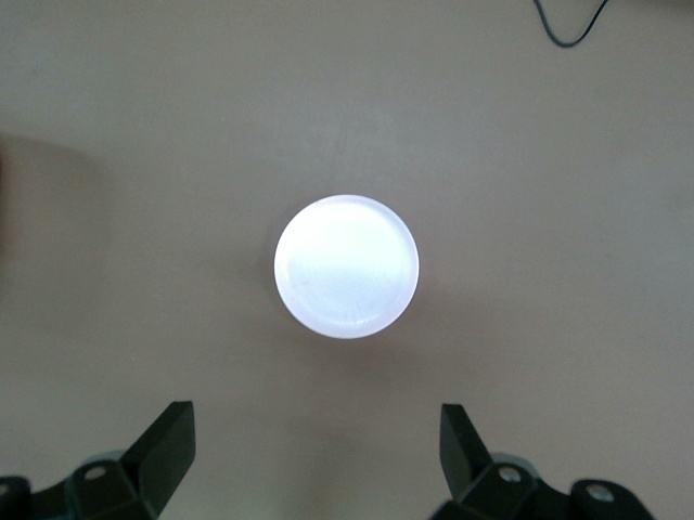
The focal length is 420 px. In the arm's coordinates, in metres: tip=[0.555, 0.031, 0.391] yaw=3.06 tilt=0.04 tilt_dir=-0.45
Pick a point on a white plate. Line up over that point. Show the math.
White plate: pixel (345, 257)
Where the gripper would land: (348, 276)
Error right in the picture ≈ -0.004 m
Error up in the picture ≈ 0.026 m
Picture right, in the arm's axes = (cos(yaw), sin(yaw)) = (cos(3.06), sin(3.06)) = (-0.997, 0.082)
Picture up, in the arm's axes = (-sin(yaw), cos(yaw)) = (-0.082, -0.997)
Move = error right × picture right + error up × picture up = -0.004 × (-0.997, 0.082) + 0.026 × (-0.082, -0.997) = (0.002, -0.026) m
Goal = tip + move = (0.555, 0.031) + (0.002, -0.026) = (0.557, 0.005) m
Length of the move = √(0.002² + (-0.026)²) = 0.026 m
Lined up already (within 0.02 m)? 0.026 ≥ 0.02, so no
